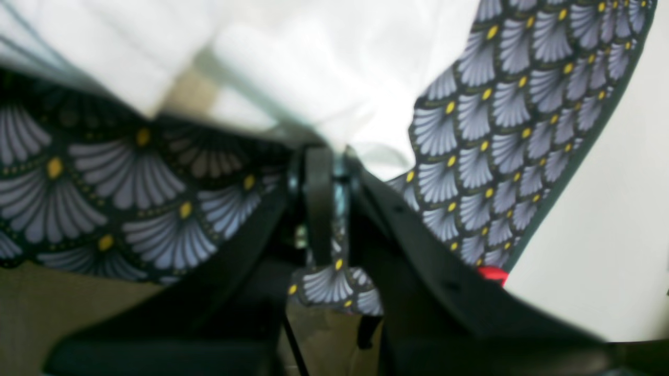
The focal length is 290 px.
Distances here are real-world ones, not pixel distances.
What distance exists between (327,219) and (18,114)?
0.097 meters

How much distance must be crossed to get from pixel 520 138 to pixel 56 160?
21.4 centimetres

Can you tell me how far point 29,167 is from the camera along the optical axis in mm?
87

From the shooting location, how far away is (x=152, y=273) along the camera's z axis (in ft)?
0.360

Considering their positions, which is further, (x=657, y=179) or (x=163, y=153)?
(x=657, y=179)

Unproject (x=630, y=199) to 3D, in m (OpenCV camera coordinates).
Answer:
(0.281, 0.011, 0.268)

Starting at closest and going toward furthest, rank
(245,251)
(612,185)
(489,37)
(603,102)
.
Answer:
(245,251)
(489,37)
(603,102)
(612,185)

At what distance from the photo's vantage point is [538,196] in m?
0.200

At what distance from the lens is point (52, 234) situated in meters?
0.094

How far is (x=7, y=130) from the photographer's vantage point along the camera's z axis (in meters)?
0.082

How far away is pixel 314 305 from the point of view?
0.492ft

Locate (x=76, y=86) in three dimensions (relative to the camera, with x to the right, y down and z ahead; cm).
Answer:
(-7.6, -3.0, 8.4)

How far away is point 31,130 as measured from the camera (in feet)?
0.277

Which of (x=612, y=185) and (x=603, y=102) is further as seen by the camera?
(x=612, y=185)

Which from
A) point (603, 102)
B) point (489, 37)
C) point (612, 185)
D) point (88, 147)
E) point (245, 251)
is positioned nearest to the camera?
point (245, 251)

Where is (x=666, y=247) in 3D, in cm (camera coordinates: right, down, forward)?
(44.3, 7.9, 37.3)

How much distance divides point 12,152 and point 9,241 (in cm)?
3.0

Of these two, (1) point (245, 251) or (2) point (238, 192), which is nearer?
(1) point (245, 251)

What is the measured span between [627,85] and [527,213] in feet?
0.374

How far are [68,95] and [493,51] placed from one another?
174 mm

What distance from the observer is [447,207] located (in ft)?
0.542

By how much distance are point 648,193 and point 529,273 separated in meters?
0.177

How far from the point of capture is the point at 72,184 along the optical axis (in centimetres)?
9.3
